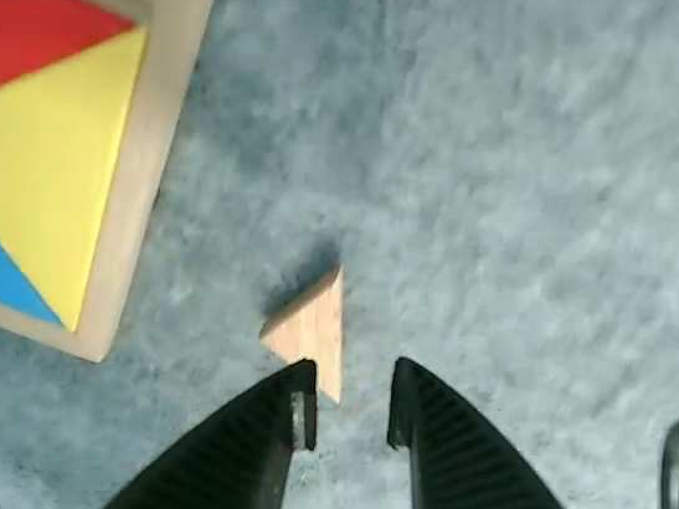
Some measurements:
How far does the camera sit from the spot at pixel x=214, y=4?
129 millimeters.
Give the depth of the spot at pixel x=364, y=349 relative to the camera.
175 millimeters.
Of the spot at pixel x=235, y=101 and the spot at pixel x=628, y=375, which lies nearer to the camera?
The spot at pixel x=235, y=101.
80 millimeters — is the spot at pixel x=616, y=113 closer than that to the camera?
No.
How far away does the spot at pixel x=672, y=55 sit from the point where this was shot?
125 millimeters.
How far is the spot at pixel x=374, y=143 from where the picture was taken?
141 millimeters.
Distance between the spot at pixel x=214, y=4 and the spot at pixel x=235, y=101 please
22 millimeters.
